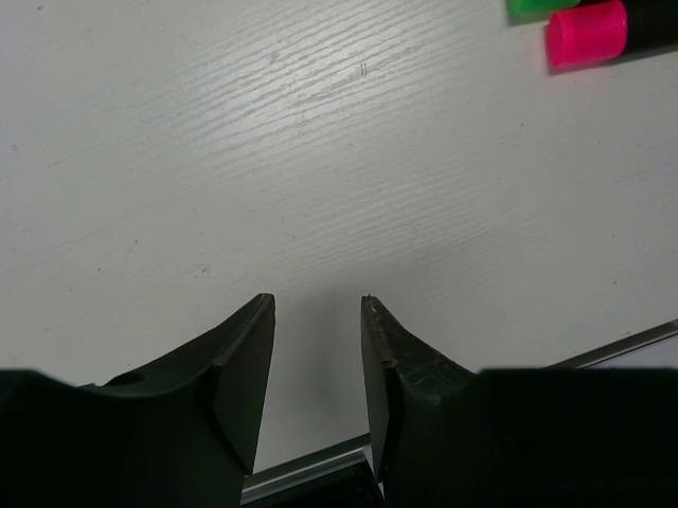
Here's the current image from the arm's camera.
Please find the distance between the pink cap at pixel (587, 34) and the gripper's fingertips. about 7.6 in
